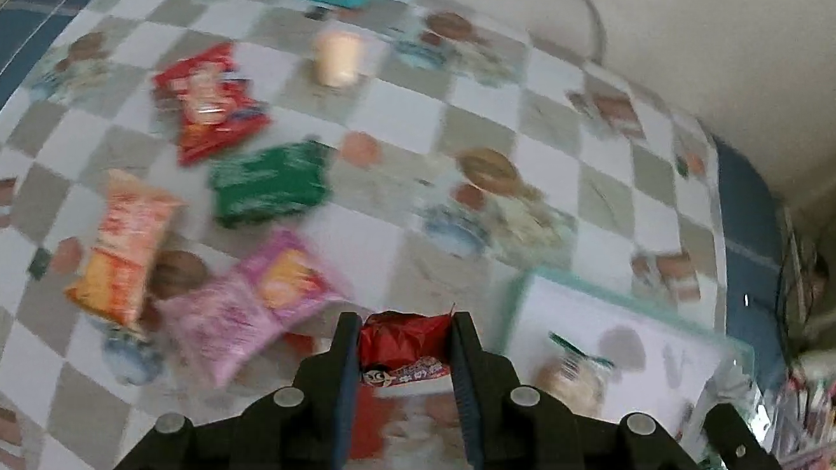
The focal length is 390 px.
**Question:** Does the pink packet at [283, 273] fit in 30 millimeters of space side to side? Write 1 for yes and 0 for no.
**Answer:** 0

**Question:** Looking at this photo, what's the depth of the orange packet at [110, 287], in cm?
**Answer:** Looks like 18.5 centimeters.

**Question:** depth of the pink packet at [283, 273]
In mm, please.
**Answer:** The pink packet at [283, 273] sits about 212 millimeters away.

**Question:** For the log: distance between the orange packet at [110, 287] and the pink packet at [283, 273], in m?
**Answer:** Somewhere around 0.112 meters.

